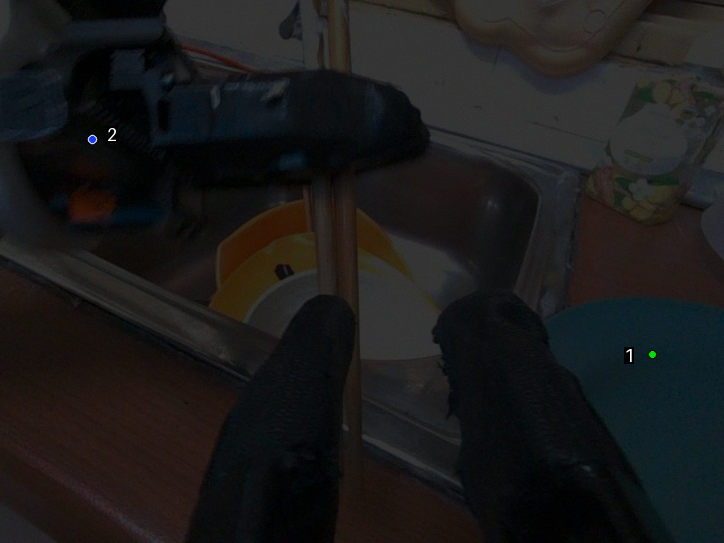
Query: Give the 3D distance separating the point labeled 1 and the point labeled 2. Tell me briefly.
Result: 253 millimetres
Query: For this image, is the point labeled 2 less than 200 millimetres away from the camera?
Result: Yes.
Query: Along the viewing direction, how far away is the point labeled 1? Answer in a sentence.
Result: It's about 227 millimetres away.
